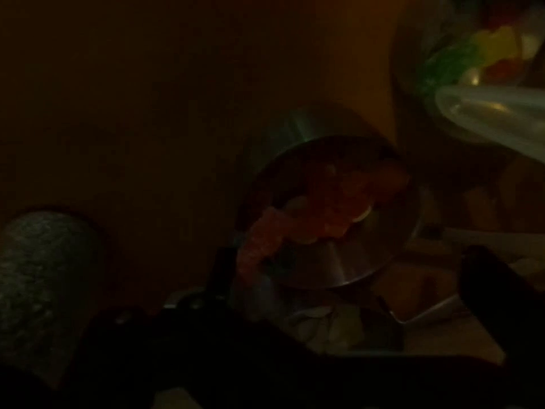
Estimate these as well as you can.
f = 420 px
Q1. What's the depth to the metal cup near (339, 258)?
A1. 18.5cm

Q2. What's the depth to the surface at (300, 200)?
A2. 16.8cm

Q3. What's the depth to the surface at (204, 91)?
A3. 15.9cm

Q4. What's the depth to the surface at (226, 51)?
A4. 15.3cm

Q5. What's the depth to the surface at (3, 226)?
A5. 18.0cm

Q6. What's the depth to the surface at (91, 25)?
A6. 14.3cm

